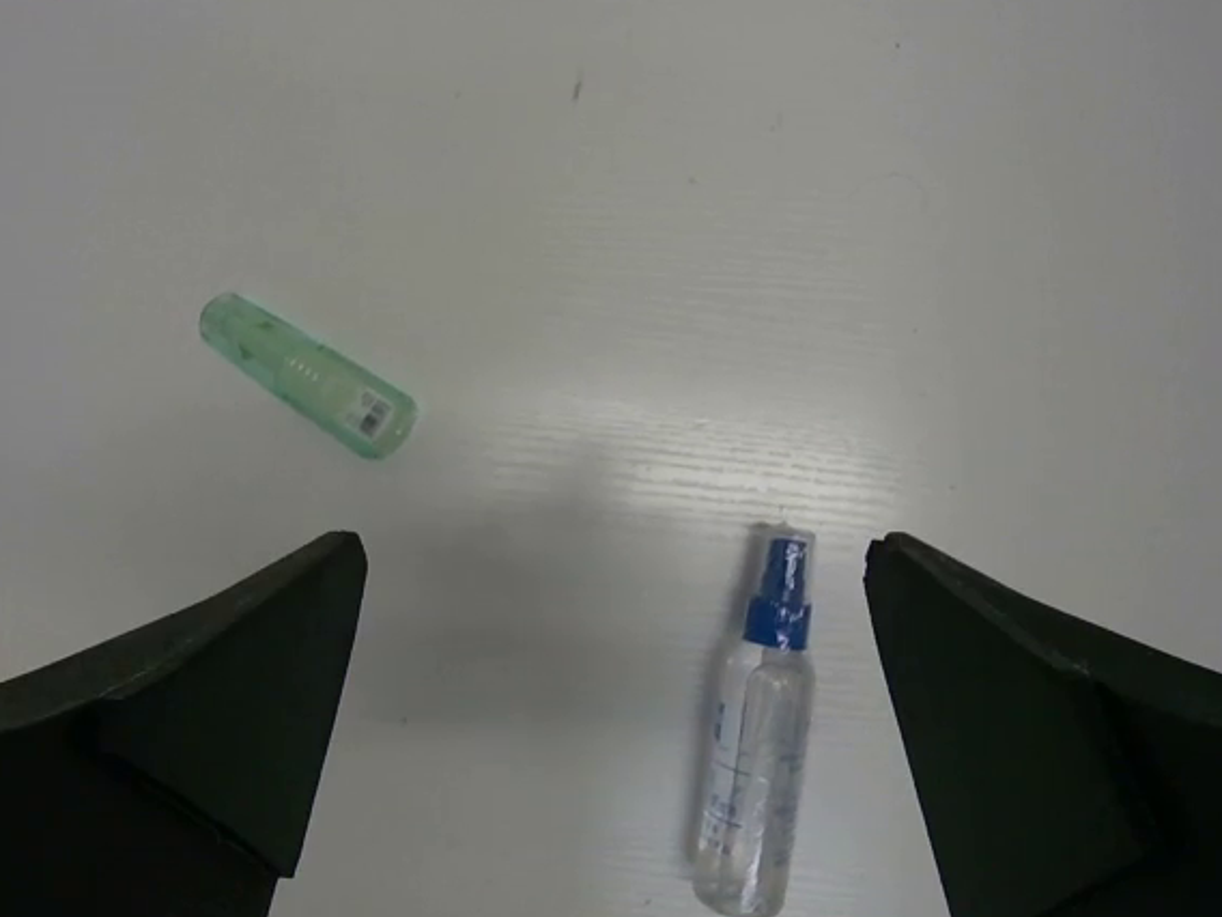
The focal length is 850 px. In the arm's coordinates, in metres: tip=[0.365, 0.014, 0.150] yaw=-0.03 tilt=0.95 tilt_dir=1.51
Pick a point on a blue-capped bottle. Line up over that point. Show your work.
Blue-capped bottle: pixel (754, 776)
Where the gripper would land: (603, 525)
Offset right in the picture ~ 0.050 m
Offset up in the picture ~ -0.084 m
Picture right, in the arm's axes = (cos(yaw), sin(yaw)) = (cos(-0.03), sin(-0.03)) = (1.000, -0.030)
Picture up, in the arm's axes = (-sin(yaw), cos(yaw)) = (0.030, 1.000)
Move = offset right * picture right + offset up * picture up = 0.050 * (1.000, -0.030) + (-0.084) * (0.030, 1.000) = (0.047, -0.086) m
Target = tip + move = (0.365, 0.014) + (0.047, -0.086) = (0.412, -0.072) m
Distance to move = sqrt(0.047**2 + (-0.086)**2) = 0.098 m
Lined up before moving (within 0.02 m)? 0.098 >= 0.02, so no
